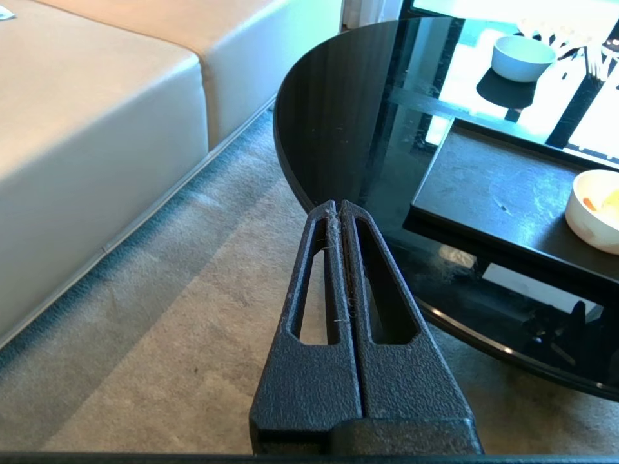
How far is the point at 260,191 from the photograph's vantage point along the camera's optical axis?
122.3cm

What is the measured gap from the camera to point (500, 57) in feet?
2.75

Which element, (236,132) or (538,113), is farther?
(236,132)

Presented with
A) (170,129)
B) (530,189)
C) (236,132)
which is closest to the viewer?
(530,189)

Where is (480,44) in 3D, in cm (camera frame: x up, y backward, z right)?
(42.1, -95.9, 38.3)

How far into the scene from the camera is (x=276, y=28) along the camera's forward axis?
1.17 metres

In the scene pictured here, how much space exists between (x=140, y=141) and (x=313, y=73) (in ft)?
1.18

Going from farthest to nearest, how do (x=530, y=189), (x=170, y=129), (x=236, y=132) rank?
(x=236, y=132) → (x=170, y=129) → (x=530, y=189)

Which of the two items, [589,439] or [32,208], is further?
[589,439]

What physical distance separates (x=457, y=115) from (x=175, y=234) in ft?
2.40

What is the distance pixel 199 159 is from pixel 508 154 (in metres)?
0.73

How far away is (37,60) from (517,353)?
92.4 cm

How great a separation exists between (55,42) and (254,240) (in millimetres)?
606

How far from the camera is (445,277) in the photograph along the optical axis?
0.49 m

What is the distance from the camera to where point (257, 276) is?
101.5cm

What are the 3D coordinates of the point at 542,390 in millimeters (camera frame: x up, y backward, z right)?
(-326, -861, 476)

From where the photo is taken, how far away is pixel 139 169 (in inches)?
33.72

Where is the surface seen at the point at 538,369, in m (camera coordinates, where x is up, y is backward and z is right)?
(-0.138, -0.421, 0.228)

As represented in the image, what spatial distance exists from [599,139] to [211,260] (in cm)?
83.1

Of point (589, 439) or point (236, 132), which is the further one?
point (236, 132)

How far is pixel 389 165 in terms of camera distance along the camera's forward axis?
0.62m

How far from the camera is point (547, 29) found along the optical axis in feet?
3.39

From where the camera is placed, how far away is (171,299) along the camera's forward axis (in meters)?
0.95
